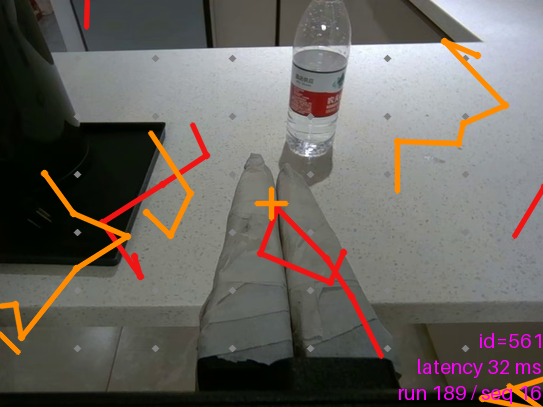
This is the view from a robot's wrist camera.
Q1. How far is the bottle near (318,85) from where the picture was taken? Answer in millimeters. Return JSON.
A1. {"value_mm": 409}

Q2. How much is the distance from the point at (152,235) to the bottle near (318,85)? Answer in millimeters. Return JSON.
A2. {"value_mm": 245}

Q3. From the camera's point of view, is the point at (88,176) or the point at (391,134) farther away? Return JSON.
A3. {"value": "point at (391,134)"}

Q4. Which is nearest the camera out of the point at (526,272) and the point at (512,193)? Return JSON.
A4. {"value": "point at (526,272)"}

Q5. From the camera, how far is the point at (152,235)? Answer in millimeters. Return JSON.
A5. {"value_mm": 369}

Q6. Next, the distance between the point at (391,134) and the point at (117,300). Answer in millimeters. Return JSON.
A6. {"value_mm": 401}

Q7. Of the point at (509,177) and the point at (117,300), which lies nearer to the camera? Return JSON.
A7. {"value": "point at (117,300)"}

